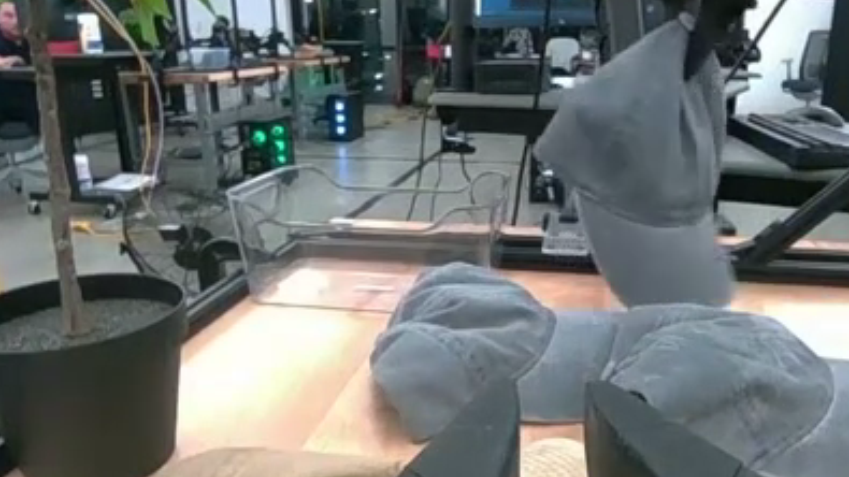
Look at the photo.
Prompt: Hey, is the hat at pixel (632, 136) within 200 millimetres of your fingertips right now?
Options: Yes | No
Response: No

